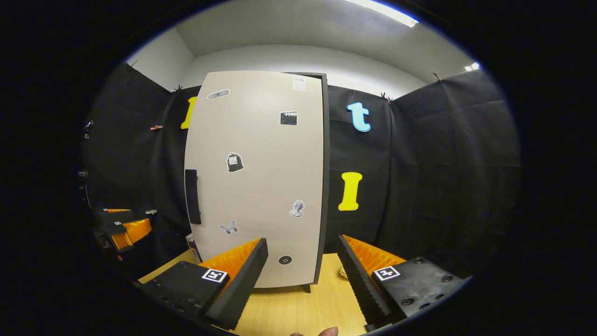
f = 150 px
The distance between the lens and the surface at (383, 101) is 101.4 cm.
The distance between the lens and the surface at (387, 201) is 98.2 cm.
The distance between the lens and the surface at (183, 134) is 83.2 cm.
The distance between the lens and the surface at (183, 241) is 78.1 cm.
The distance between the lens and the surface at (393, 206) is 91.3 cm.
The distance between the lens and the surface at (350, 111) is 97.5 cm.
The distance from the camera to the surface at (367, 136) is 98.5 cm.
